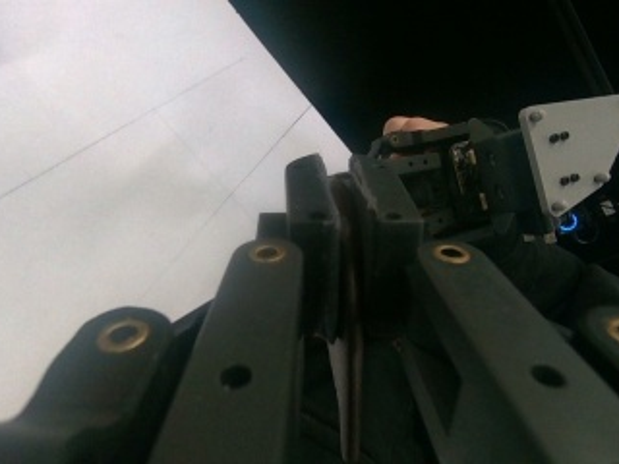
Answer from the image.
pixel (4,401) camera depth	19 cm
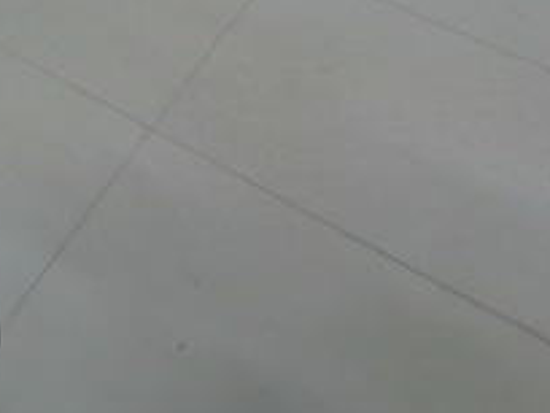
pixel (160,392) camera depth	18 cm
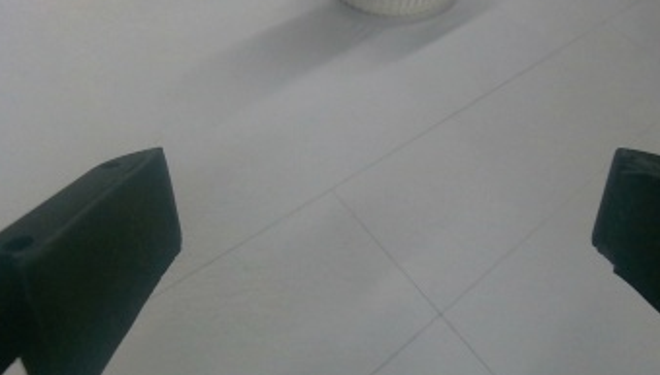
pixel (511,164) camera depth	27 cm
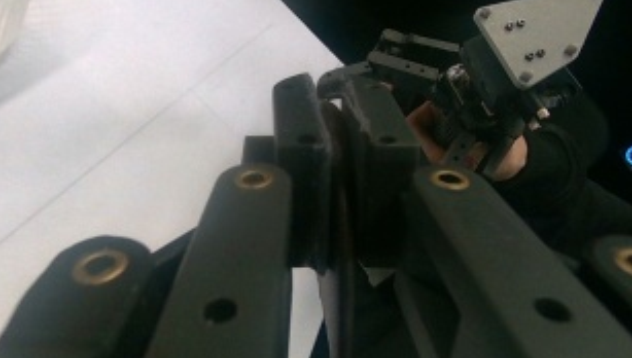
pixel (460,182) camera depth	8 cm
